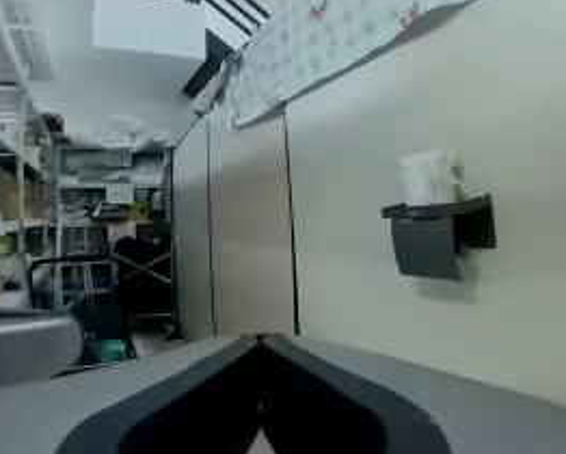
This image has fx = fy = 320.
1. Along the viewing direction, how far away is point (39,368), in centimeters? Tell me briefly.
From where the picture was taken, point (39,368) is about 11.8cm away.
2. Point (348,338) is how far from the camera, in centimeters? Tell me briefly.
The estimated depth of point (348,338) from the camera is 89.3cm.
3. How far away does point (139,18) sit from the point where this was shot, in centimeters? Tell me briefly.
Point (139,18) lies at roughly 245.4cm from the camera.
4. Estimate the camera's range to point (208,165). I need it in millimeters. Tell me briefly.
The depth of point (208,165) is 1834mm.
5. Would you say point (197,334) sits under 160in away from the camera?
Yes
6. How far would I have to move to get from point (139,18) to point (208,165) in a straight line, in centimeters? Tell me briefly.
A straight line from point (139,18) to point (208,165) would be 189.2cm long.
